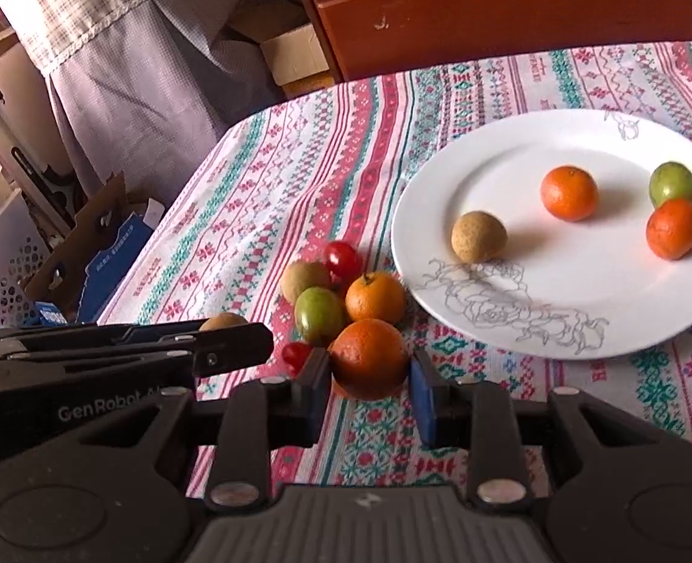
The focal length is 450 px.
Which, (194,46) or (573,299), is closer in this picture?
(573,299)

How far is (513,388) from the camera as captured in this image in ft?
0.599

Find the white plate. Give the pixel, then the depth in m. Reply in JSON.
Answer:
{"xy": [587, 283], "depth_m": 0.198}

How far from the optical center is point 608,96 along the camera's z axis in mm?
300

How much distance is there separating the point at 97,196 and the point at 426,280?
0.543 meters

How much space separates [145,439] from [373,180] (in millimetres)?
280

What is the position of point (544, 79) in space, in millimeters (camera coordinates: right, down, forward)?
(173, -175, 342)

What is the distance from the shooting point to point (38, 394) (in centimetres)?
9.2

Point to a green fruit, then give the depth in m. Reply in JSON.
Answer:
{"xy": [319, 315], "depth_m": 0.227}

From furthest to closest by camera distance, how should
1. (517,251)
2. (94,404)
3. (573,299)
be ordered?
1. (517,251)
2. (573,299)
3. (94,404)

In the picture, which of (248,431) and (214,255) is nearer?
(248,431)

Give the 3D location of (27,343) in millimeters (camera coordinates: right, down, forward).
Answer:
(-137, 28, 159)

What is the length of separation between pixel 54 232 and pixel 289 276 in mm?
713

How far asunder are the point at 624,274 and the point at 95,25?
0.654m

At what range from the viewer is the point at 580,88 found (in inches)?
12.53

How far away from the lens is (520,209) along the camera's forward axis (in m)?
0.248

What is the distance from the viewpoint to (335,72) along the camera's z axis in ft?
1.483

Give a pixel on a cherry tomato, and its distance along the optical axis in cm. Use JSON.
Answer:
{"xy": [343, 258], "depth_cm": 25.9}

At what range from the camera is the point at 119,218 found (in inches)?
25.21

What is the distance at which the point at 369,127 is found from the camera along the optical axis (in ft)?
1.267

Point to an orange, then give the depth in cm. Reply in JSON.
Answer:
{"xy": [369, 359], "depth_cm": 14.1}

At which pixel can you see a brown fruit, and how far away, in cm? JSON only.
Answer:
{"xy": [479, 237], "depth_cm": 21.6}
